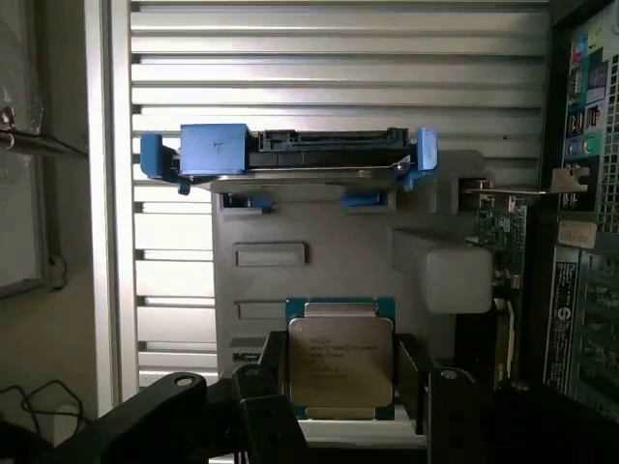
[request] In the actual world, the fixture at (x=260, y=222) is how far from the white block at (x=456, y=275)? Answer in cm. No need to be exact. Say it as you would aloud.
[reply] Eighteen centimetres
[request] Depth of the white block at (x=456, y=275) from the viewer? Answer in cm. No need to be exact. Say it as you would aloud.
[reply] Seventeen centimetres
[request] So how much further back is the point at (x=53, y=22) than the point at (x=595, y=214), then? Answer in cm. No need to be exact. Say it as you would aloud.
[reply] Eighty-five centimetres
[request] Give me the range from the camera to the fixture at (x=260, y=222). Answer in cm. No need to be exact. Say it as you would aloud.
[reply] Thirty-one centimetres
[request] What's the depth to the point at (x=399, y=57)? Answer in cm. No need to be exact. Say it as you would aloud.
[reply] Thirty centimetres
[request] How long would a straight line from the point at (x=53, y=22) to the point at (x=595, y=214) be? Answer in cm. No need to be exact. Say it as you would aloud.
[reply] One hundred forty centimetres
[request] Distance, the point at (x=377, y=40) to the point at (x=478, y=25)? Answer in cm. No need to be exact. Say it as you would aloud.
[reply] Eight centimetres
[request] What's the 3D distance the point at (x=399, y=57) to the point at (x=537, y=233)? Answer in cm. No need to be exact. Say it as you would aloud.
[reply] Seventeen centimetres
